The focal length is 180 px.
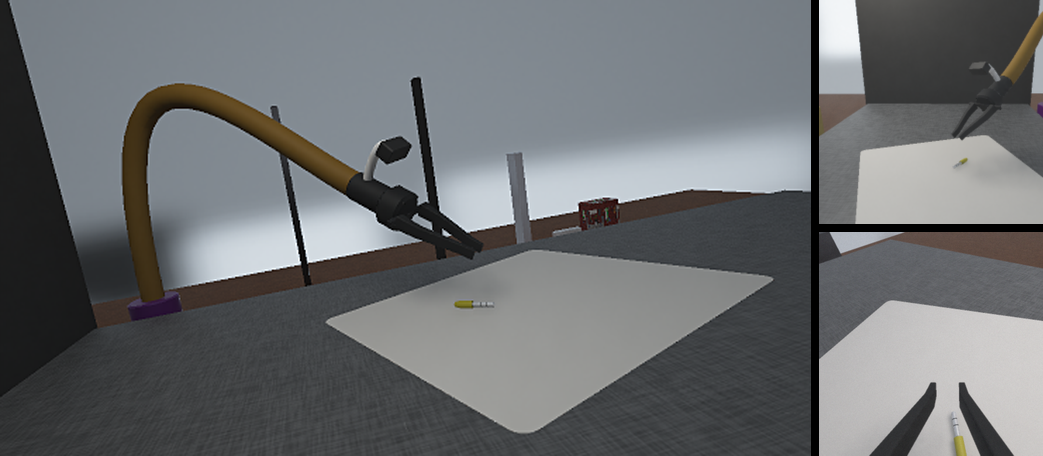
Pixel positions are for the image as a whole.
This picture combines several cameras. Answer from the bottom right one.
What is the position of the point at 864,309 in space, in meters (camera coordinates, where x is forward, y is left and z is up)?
(0.456, 0.161, 0.086)

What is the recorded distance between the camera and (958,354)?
28.6 cm

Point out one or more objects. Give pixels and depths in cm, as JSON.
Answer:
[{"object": "plug", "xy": [958, 438], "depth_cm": 18.7}]

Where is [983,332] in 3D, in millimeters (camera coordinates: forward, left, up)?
(313, -95, 21)

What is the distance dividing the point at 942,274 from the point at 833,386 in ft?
1.33

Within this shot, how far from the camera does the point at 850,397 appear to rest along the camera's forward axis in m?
0.27

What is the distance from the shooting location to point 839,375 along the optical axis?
307mm

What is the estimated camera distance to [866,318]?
1.388ft

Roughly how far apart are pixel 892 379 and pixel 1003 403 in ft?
0.53

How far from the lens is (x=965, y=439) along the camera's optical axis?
19.5 cm

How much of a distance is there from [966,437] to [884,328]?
26.4 centimetres

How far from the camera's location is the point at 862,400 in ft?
0.86

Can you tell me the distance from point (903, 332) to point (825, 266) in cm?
61.8

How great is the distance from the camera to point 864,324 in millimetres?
402

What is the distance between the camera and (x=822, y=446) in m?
0.23
